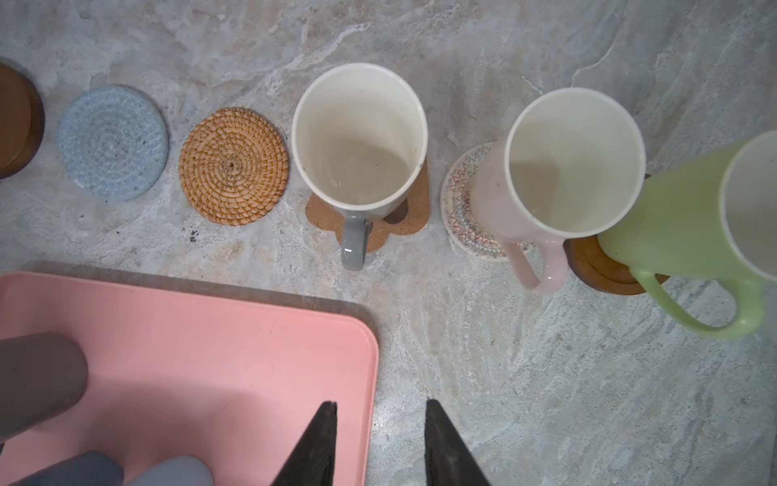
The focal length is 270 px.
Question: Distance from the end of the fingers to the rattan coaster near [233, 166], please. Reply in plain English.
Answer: Looks like 26.7cm.

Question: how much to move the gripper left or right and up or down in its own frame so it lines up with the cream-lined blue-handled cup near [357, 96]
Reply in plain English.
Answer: The gripper should go 1.4cm to the left and 9.6cm up.

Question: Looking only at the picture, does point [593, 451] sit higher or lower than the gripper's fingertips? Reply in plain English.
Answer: In the picture, point [593, 451] appears lower than the gripper's fingertips.

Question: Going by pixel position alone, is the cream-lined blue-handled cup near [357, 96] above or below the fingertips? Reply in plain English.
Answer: In the photo, the cream-lined blue-handled cup near [357, 96] is above the fingertips.

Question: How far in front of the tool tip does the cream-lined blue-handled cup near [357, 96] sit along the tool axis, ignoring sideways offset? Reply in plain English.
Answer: Roughly 14.1cm ahead of the tips.

